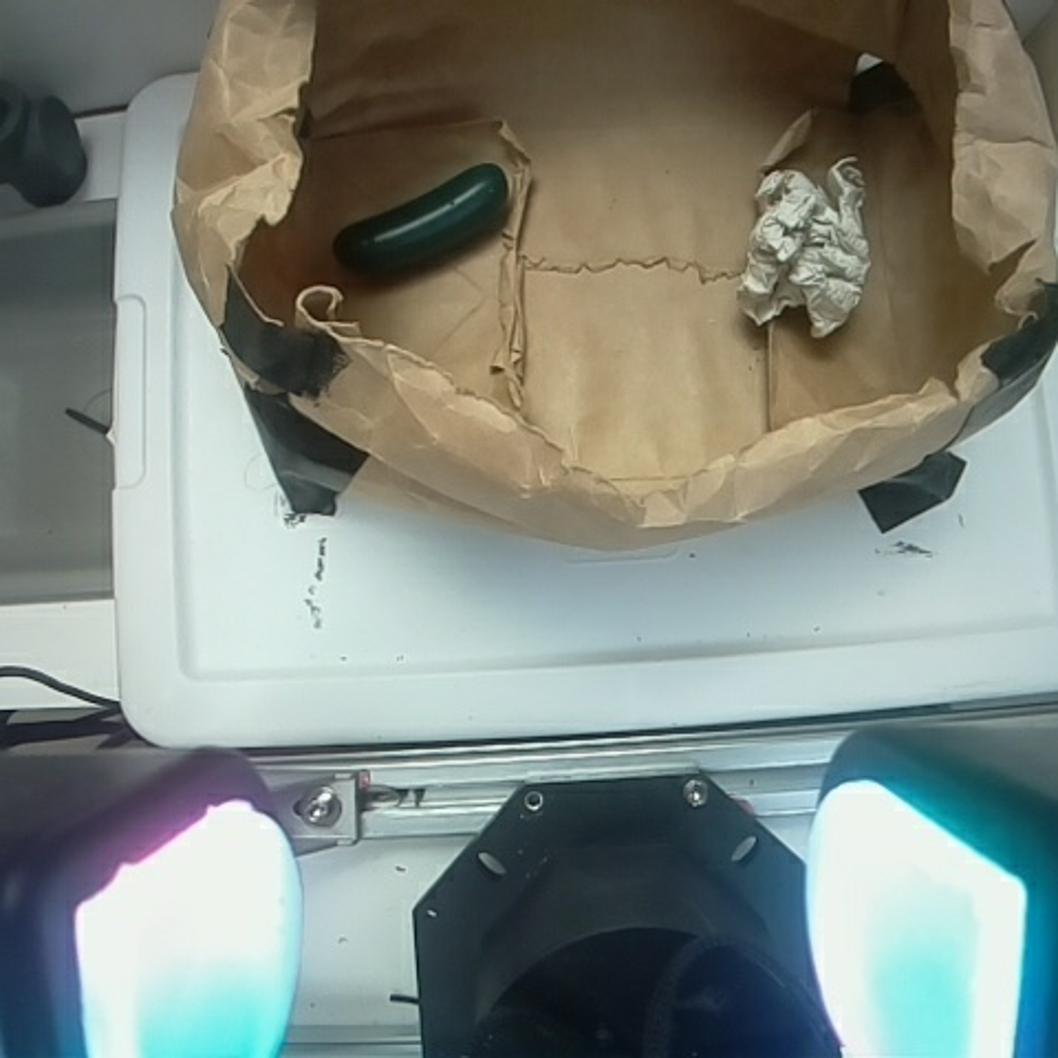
physical length of the plastic pickle: 7.3 centimetres
the plastic pickle grip opening: 2.6 centimetres
depth to the plastic pickle: 28.5 centimetres
distance camera to the crumpled paper wad: 26.2 centimetres
the white lid camera depth: 28.6 centimetres
